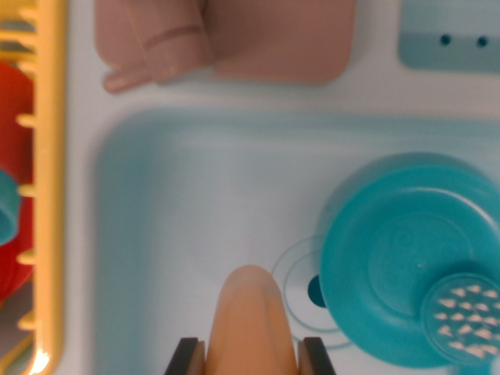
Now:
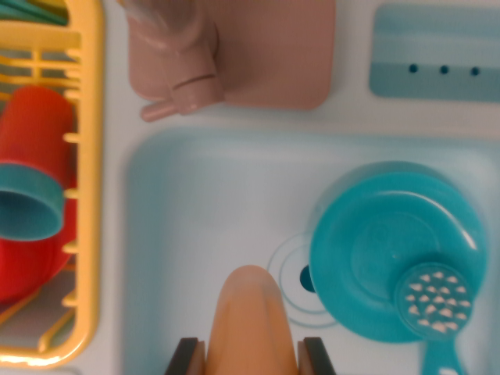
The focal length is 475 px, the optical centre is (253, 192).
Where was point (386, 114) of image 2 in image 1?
[419, 91]
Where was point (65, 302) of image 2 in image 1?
[22, 325]
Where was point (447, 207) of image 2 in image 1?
[483, 207]
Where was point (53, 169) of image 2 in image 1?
[4, 159]
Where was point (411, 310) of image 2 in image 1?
[441, 330]
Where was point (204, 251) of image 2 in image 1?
[195, 258]
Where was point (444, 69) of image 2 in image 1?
[482, 40]
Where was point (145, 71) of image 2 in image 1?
[115, 33]
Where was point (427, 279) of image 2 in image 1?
[461, 293]
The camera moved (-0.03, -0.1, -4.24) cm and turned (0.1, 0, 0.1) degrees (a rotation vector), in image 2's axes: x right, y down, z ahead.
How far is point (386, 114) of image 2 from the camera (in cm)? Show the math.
Match in image 1: (419, 91)
Lens distortion: small
With the camera's turn undone = (419, 91) rotated by (-0.1, 0, -0.1) degrees = (419, 92)
Shift in x = 419 - 386 = 33 px
Pixels from centre = 419 - 253 = 166 px
Depth = (focal length × move right - pixels from centre × move ahead) / shift = (475 × (-0.03) - 166 × (-4.24)) / 33 = (-14.25 - (-703.84)) / 33 = 689.59 / 33 = 20.9 cm
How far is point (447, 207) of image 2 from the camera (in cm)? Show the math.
Match in image 1: (483, 207)
Lens distortion: small
With the camera's turn undone = (483, 207) rotated by (-0.1, 0, -0.1) degrees = (483, 207)
Shift in x = 483 - 447 = 36 px
Pixels from centre = 483 - 253 = 230 px
Depth = (focal length × move right - pixels from centre × move ahead) / shift = (475 × (-0.03) - 230 × (-4.24)) / 36 = (-14.25 - (-975.2)) / 36 = 960.95 / 36 = 26.7 cm
